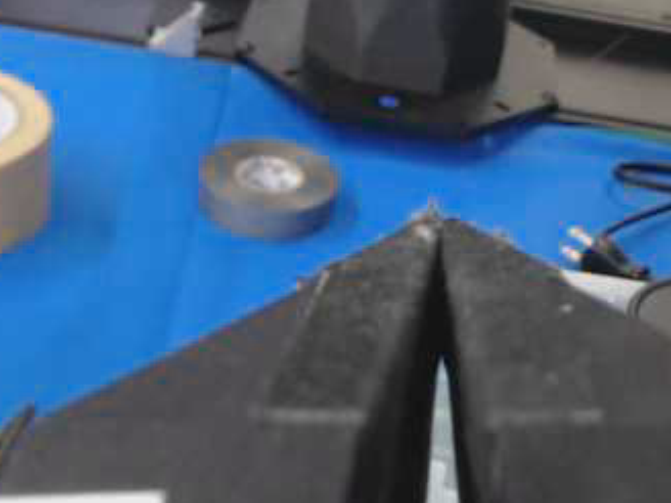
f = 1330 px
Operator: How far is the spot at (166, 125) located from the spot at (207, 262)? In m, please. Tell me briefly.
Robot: I'd say 0.138 m.
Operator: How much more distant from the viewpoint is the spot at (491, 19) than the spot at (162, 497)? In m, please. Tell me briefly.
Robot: I'd say 0.691 m.
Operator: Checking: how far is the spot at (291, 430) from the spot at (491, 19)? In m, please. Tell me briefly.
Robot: Somewhere around 0.706 m.
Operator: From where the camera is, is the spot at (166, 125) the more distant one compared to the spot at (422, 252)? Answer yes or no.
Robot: yes
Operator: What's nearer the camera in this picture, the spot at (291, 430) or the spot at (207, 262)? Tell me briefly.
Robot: the spot at (291, 430)
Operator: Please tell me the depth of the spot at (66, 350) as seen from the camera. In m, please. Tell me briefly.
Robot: It's about 0.588 m away.
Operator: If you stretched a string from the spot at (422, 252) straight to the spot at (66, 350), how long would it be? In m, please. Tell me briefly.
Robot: The distance is about 0.468 m.
